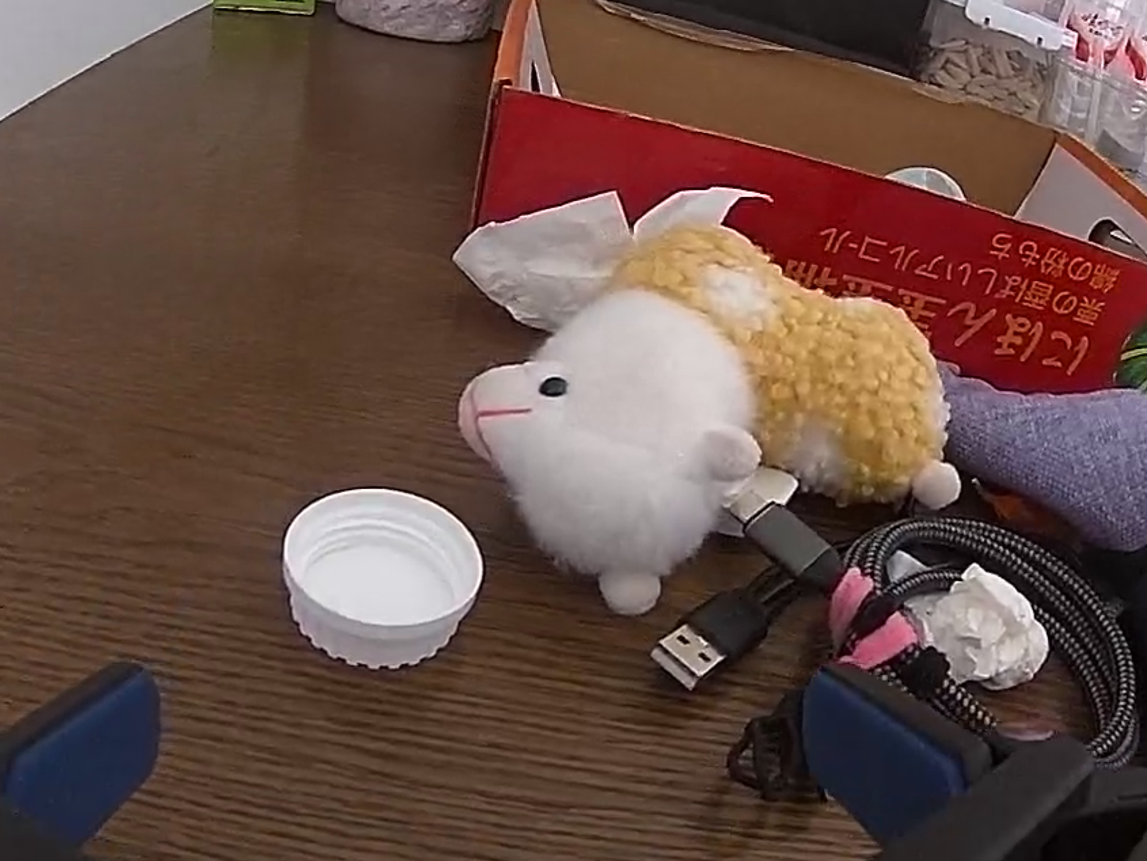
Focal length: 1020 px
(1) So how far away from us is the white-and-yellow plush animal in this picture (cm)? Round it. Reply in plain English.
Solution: Estimated at 22 centimetres.
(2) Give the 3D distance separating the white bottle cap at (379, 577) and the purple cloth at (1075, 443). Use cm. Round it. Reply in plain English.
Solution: Straight line: 19 centimetres.
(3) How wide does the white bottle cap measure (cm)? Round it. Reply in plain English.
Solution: Close to 4 centimetres.
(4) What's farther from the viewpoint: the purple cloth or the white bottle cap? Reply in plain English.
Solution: The purple cloth lies farther out.
